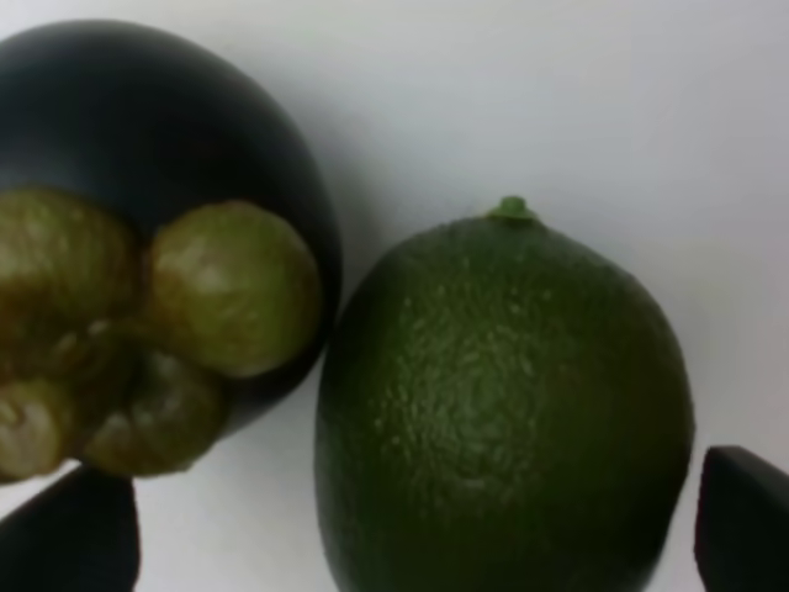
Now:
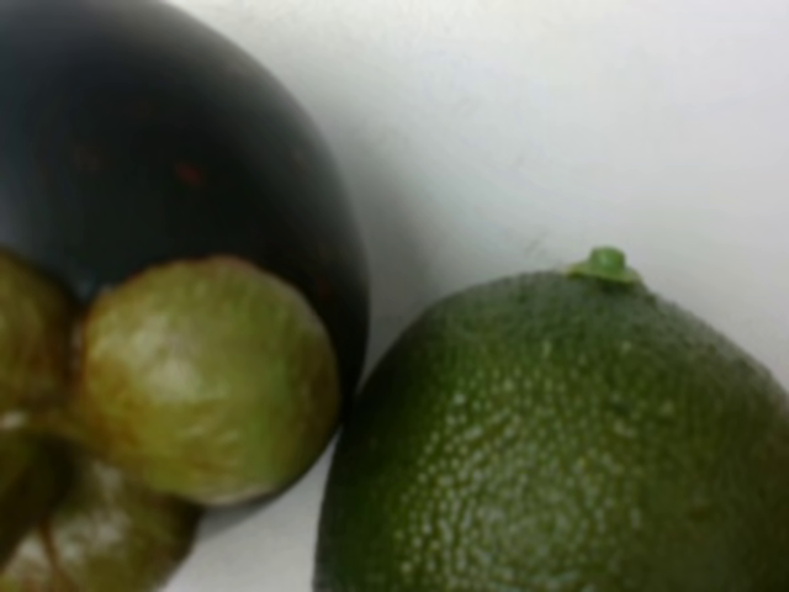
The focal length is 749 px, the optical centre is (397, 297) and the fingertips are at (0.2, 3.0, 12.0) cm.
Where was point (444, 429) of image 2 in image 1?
[398, 325]
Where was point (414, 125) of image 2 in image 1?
[371, 114]
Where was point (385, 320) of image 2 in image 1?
[354, 269]
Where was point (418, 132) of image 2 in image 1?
[374, 120]
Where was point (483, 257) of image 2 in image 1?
[427, 218]
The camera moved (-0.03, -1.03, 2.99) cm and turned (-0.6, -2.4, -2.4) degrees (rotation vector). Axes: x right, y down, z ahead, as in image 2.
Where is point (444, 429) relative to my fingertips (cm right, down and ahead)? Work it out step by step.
In image 1: (398, 325)
Lens distortion: small
With the camera's turn undone = (398, 325) rotated by (0.6, 2.4, 2.4) degrees = (428, 318)
Parallax in y = 318 - 429 = -111 px
Pixels from centre = 318 - 297 = 21 px
Depth = (focal length * move down - pixels from centre * move ahead) / parallax = (749 * (-1.03) - 21 * 2.99) / (-111) = (-771.47 - 62.79) / (-111) = -834.26 / (-111) = 7.5 cm
Right of the camera = (x - centre x) * depth / focal length = (444 - 397) * 7.5 / 749 = 0.5 cm
Down from the camera = (y - centre y) * depth / focal length = (429 - 297) * 7.5 / 749 = 1.3 cm
From the fingertips = (right, down, depth) - fingertips = (0.5, 1.3, 7.5) - (0.2, 3.0, 12.0) = (0.3, -1.7, -4.5) cm
Between the fingers? no
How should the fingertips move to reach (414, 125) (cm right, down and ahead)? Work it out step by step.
In image 1: (371, 114)
Lens distortion: small, but the point shifts too little to triangulate reliably
Depth: about 11.1 cm
Right of the camera = (x - centre x) * depth / focal length = (414 - 397) * 11.1 / 749 = 0.3 cm
Down from the camera = (y - centre y) * depth / focal length = (125 - 297) * 11.1 / 749 = -2.5 cm
From the fingertips = (right, down, depth) - fingertips = (0.3, -2.5, 11.1) - (0.2, 3.0, 12.0) = (0.1, -5.5, -0.9) cm
Between the fingers? no
